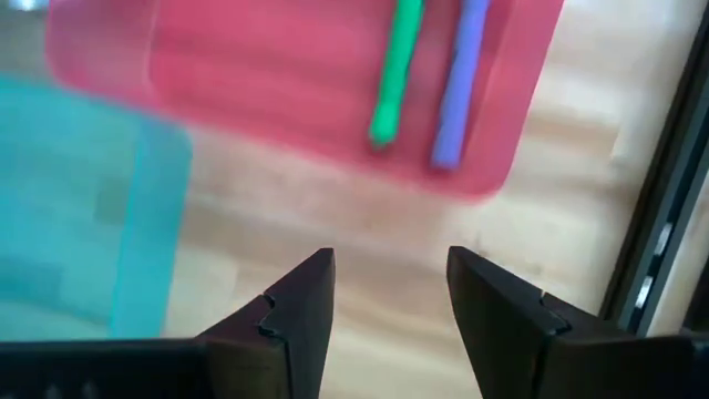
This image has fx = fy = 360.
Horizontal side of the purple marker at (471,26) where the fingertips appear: left
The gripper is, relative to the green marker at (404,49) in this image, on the left.
